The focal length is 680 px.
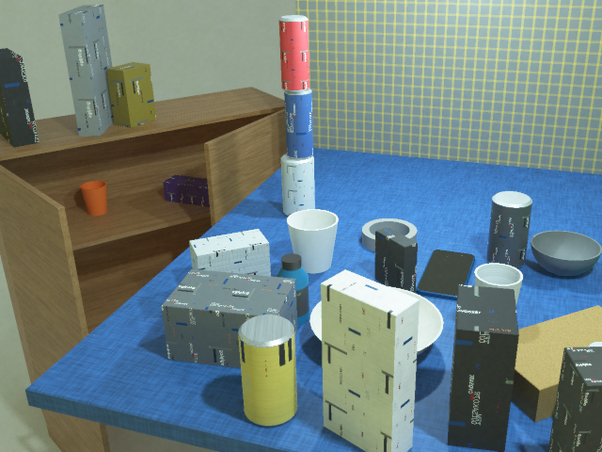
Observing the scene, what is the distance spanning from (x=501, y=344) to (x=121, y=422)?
48.2 cm

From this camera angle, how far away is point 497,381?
736 mm

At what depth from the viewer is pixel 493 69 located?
1.56 metres

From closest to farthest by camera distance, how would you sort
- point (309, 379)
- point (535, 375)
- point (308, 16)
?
point (535, 375), point (309, 379), point (308, 16)

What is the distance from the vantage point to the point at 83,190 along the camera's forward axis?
2032 millimetres

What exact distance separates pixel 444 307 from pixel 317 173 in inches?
25.25

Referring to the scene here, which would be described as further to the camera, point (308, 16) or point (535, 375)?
point (308, 16)

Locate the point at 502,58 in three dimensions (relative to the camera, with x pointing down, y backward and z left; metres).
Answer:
(-0.380, -1.542, -0.460)

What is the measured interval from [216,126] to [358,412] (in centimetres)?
165.8

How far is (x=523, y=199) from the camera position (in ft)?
3.72

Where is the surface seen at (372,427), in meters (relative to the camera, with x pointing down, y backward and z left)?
(0.224, -0.761, -0.079)

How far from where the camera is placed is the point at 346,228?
1.34 metres

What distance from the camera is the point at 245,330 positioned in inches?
31.45

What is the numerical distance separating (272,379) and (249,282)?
0.20 meters

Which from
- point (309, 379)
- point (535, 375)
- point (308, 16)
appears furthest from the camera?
point (308, 16)

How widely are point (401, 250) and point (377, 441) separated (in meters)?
0.37

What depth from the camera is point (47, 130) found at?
189.9cm

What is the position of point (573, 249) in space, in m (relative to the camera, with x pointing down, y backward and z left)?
(0.040, -1.184, -0.478)

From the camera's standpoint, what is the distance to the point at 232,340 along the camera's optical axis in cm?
91.8

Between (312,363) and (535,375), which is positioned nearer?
(535,375)

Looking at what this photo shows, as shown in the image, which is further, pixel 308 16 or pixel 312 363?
pixel 308 16

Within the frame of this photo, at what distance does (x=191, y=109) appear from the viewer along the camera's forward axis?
206.3cm

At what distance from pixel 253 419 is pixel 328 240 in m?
0.40
